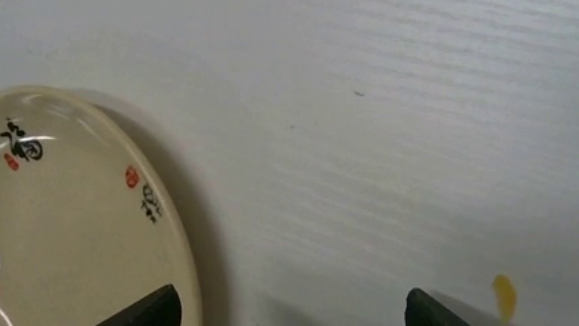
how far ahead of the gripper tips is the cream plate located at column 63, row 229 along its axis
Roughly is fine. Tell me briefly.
Still 6 cm.
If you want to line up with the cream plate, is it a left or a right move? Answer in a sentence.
The answer is left.
